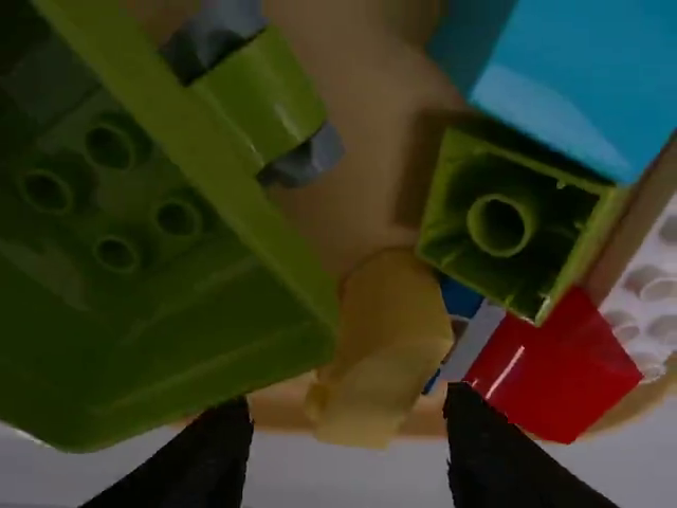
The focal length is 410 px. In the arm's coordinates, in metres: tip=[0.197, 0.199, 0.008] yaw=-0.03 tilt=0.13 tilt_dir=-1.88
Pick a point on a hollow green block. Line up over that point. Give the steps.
Hollow green block: at (508, 227)
Going straight down, the gripper lands at: (350, 395)
Error right in the image ≈ 0.033 m
Error up in the image ≈ 0.039 m
Image right, in the arm's axes = (cos(yaw), sin(yaw)) = (cos(-0.03), sin(-0.03)) = (1.000, -0.030)
Image up, in the arm's axes = (-sin(yaw), cos(yaw)) = (0.030, 1.000)
Move = error right × image right + error up × image up = 0.033 × (1.000, -0.030) + 0.039 × (0.030, 1.000) = (0.034, 0.038) m
New position = tip + move = (0.197, 0.199) + (0.034, 0.038) = (0.231, 0.237) m
Length of the move = √(0.034² + 0.038²) = 0.051 m
Already lined up (within 0.02 m)? 0.051 ≥ 0.02, so no
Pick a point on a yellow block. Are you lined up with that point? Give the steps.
Yellow block: at (383, 345)
Going straight down, the gripper lands at: (350, 395)
Error right in the image ≈ 0.008 m
Error up in the image ≈ 0.016 m
Image right, in the arm's axes = (cos(yaw), sin(yaw)) = (cos(-0.03), sin(-0.03)) = (1.000, -0.030)
Image up, in the arm's axes = (-sin(yaw), cos(yaw)) = (0.030, 1.000)
Move = error right × image right + error up × image up = 0.008 × (1.000, -0.030) + 0.016 × (0.030, 1.000) = (0.008, 0.016) m
New position = tip + move = (0.197, 0.199) + (0.008, 0.016) = (0.205, 0.215) m
Length of the move = √(0.008² + 0.016²) = 0.018 m
Lined up (within 0.02 m)? 0.018 < 0.02, so yes
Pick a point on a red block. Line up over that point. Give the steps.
Red block: at (562, 364)
Going straight down, the gripper lands at: (350, 395)
Error right in the image ≈ 0.053 m
Error up in the image ≈ 0.003 m
Image right, in the arm's axes = (cos(yaw), sin(yaw)) = (cos(-0.03), sin(-0.03)) = (1.000, -0.030)
Image up, in the arm's axes = (-sin(yaw), cos(yaw)) = (0.030, 1.000)
Move = error right × image right + error up × image up = 0.053 × (1.000, -0.030) + 0.003 × (0.030, 1.000) = (0.053, 0.001) m
New position = tip + move = (0.197, 0.199) + (0.053, 0.001) = (0.250, 0.200) m
Length of the move = √(0.053² + 0.001²) = 0.053 m
Already lined up (within 0.02 m)? 0.053 ≥ 0.02, so no
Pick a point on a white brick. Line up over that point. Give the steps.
White brick: at (654, 280)
Going straight down, the gripper lands at: (350, 395)
Error right in the image ≈ 0.080 m
Error up in the image ≈ 0.016 m
Image right, in the arm's axes = (cos(yaw), sin(yaw)) = (cos(-0.03), sin(-0.03)) = (1.000, -0.030)
Image up, in the arm's axes = (-sin(yaw), cos(yaw)) = (0.030, 1.000)
Move = error right × image right + error up × image up = 0.080 × (1.000, -0.030) + 0.016 × (0.030, 1.000) = (0.080, 0.014) m
New position = tip + move = (0.197, 0.199) + (0.080, 0.014) = (0.277, 0.213) m
Length of the move = √(0.080² + 0.014²) = 0.081 m
Already lined up (within 0.02 m)? 0.081 ≥ 0.02, so no
